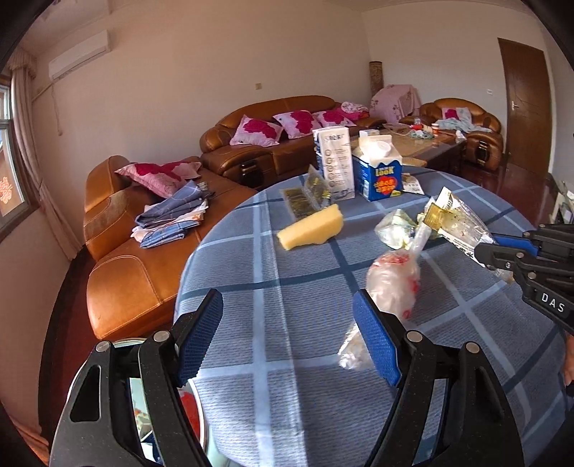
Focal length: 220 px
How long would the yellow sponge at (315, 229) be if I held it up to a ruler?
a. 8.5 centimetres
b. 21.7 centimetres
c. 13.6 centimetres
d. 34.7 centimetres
a
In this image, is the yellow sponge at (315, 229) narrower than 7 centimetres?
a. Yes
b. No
a
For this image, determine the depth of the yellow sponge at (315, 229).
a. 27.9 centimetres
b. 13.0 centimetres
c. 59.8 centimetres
a
